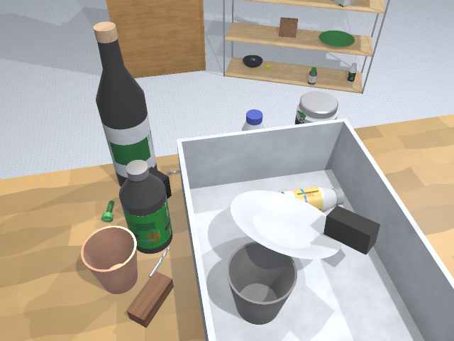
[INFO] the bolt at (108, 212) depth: 26.4 in.
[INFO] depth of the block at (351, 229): 20.9 in.
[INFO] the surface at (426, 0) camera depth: 131.6 in.
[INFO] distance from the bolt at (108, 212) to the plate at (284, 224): 11.8 in.
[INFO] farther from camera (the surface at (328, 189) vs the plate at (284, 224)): The surface at (328, 189).
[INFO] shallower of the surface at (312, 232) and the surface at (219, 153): The surface at (312, 232).
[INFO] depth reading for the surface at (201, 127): 83.5 in.
